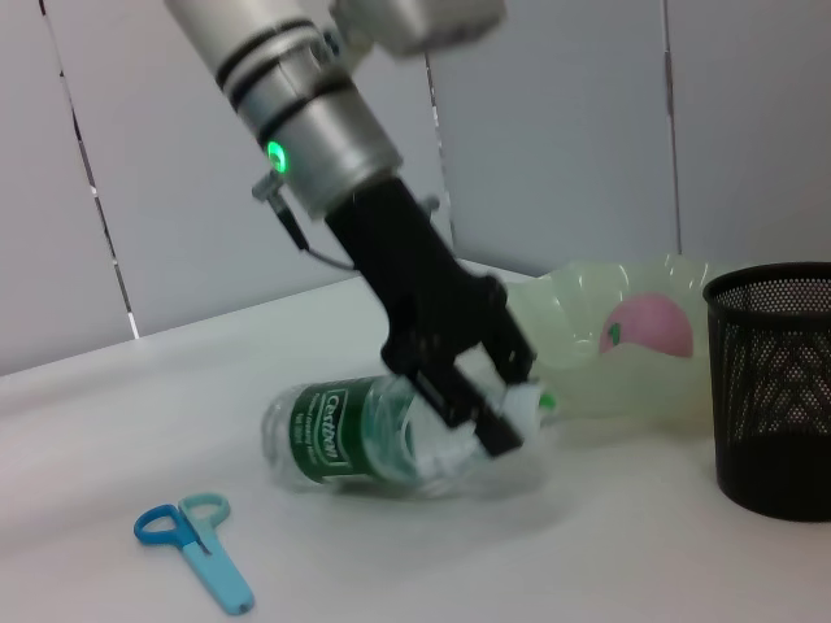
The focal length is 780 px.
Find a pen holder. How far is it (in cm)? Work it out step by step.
Location: (762, 403)
Opposite edges: (767, 266), (767, 514)
Size in pixels = 514 - 266 = 248 px
Physical size: about 12.4 cm
Depth = focal length * physical size / size in pixels = 780 * 12.4 / 248 = 39.0 cm
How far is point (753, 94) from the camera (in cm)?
54.8
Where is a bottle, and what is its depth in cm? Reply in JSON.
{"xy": [361, 431], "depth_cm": 43.0}
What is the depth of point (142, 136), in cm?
83.6
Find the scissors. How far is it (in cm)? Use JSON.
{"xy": [191, 535], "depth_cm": 43.3}
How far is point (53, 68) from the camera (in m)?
0.786
